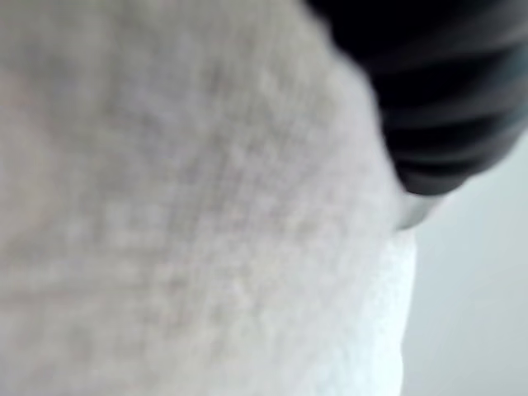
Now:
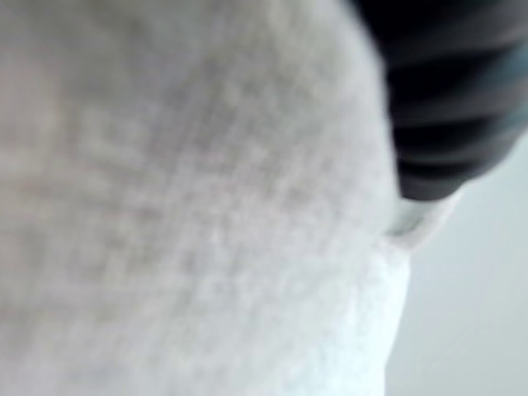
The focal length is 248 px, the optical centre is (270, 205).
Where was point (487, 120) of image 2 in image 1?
on the gripper
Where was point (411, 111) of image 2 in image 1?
on the gripper
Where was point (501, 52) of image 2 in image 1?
on the gripper
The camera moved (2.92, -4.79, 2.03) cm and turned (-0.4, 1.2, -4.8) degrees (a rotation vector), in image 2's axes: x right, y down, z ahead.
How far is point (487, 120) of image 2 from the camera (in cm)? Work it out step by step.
Match in image 1: it moves with the camera, so can't triangulate
Depth ≈ 5.6 cm
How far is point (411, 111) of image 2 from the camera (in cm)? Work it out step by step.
Match in image 1: it moves with the camera, so can't triangulate
Depth ≈ 6.4 cm
